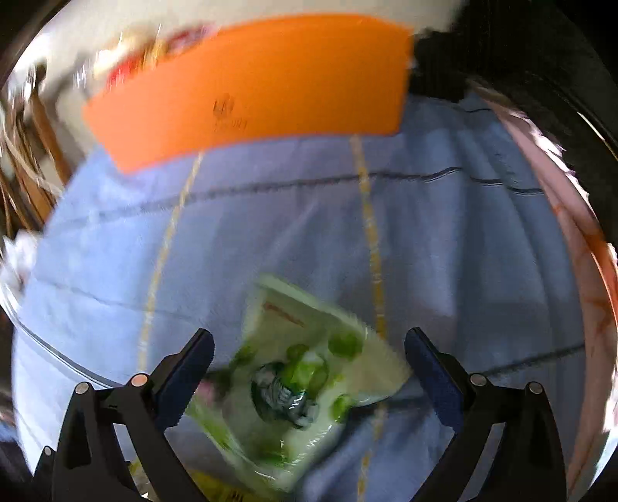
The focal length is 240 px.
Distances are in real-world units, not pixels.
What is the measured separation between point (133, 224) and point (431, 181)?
10.22 inches

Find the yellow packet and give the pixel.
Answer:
[216, 487]

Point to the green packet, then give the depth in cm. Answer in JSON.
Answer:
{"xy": [305, 379], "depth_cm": 10.0}

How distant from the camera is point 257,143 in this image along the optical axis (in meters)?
0.203

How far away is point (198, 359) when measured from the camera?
0.089 meters

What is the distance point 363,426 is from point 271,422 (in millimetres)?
44

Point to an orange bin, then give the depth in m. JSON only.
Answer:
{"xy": [251, 97], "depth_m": 0.167}

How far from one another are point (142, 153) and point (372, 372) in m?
0.302

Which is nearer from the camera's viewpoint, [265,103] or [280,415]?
[280,415]

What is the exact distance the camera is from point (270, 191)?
17.0 cm

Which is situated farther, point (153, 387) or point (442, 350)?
point (442, 350)

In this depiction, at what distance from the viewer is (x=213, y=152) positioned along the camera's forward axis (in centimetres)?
20.4

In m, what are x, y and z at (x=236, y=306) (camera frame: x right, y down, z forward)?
(-0.043, 0.025, 0.131)

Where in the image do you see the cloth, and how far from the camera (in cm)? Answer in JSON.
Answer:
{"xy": [270, 232], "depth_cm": 15.3}

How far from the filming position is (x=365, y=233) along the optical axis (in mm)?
148

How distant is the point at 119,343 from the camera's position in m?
0.121

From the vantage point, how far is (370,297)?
0.128 metres

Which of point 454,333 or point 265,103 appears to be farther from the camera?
point 265,103

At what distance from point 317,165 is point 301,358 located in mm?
145

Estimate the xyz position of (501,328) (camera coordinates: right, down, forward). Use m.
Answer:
(0.119, 0.041, 0.110)

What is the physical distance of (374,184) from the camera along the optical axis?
167mm
